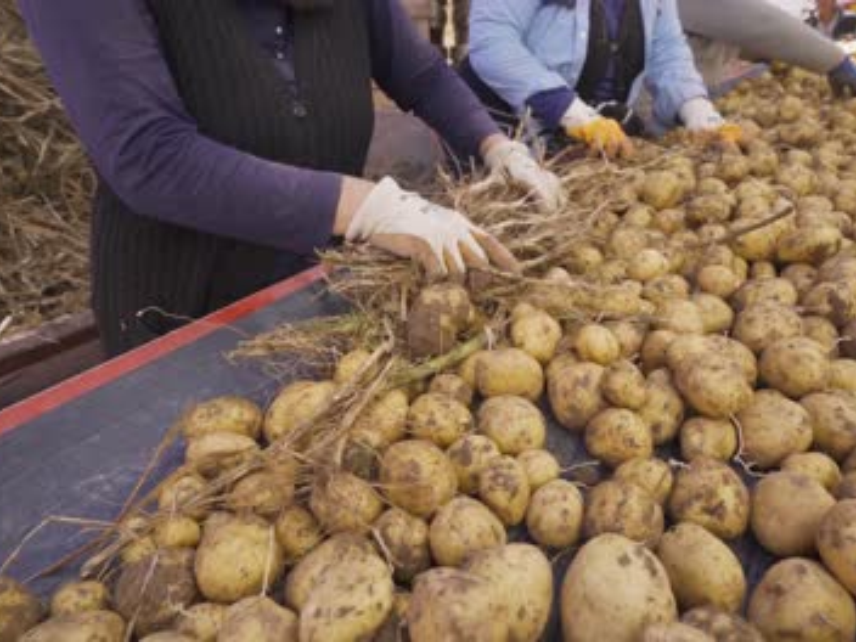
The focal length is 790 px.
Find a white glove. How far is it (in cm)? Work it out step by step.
Pixel: (424, 232)
Opposite edges: (358, 207), (516, 266)
Size in the image = √((516 - 358)² + (266 - 207)²) = 169 px
Actual size ≈ 19.4 cm
Depth = focal length × actual size / size in the image = 790 × 19.4 / 169 = 90.7 cm
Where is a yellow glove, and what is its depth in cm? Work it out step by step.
Pixel: (597, 132)
Opposite edges: (567, 113), (631, 154)
Size in the image = √((631 - 567)² + (154 - 113)²) = 76 px
Actual size ≈ 12.8 cm
Depth = focal length × actual size / size in the image = 790 × 12.8 / 76 = 133.1 cm
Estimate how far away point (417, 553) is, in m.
0.640
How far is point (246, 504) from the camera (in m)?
0.654
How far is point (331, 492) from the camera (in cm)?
64.8
